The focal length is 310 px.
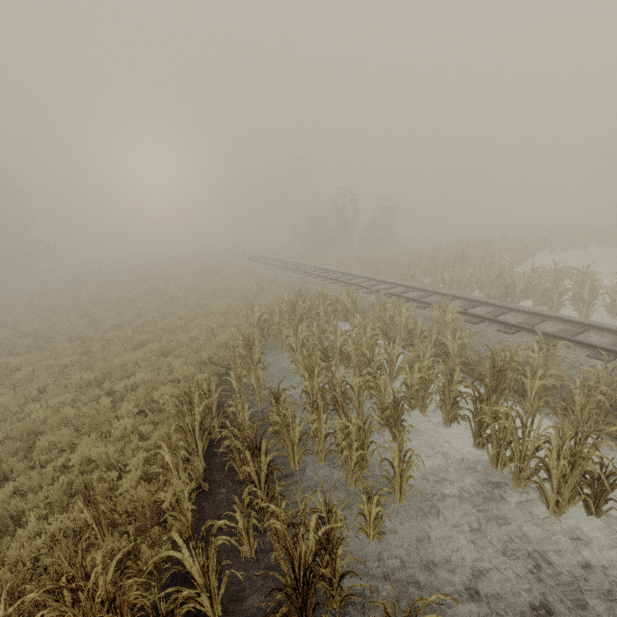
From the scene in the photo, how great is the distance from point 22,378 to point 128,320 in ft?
19.4

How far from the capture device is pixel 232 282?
77.4ft

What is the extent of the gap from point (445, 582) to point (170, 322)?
49.4 feet

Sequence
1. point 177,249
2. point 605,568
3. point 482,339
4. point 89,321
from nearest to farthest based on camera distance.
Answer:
point 605,568, point 482,339, point 89,321, point 177,249

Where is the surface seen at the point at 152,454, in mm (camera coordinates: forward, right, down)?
(7152, -3610, 3386)

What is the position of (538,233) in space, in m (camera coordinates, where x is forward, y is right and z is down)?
(26.78, 19.96, -6.49)

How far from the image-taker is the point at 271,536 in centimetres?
519

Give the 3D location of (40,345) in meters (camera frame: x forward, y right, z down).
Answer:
(14.58, -12.64, 1.75)

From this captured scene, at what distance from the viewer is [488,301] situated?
44.5 ft

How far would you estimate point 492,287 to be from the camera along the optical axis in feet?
47.5

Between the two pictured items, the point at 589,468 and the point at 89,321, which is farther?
the point at 89,321

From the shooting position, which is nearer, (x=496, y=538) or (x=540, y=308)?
(x=496, y=538)

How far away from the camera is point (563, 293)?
12672mm

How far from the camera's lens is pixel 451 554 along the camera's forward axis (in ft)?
15.5

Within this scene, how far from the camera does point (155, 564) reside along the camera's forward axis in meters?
4.86

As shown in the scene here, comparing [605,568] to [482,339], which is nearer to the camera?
[605,568]

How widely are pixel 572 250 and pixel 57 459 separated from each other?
34.8m

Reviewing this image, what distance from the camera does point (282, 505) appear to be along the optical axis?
14.5 feet

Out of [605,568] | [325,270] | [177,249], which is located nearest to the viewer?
[605,568]
